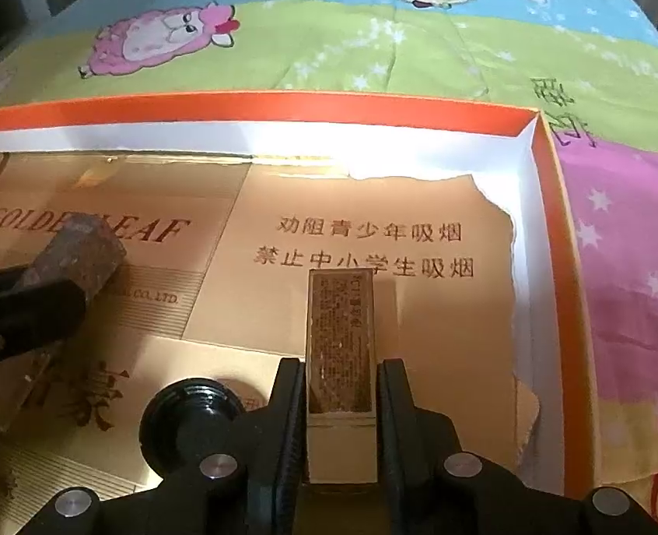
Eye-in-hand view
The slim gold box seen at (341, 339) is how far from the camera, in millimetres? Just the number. 120
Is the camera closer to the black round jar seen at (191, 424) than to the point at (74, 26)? yes
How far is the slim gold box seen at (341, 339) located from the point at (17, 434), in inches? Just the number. 4.4
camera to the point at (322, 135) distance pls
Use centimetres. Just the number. 17.7
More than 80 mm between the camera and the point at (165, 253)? yes
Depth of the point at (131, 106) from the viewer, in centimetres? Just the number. 18.1
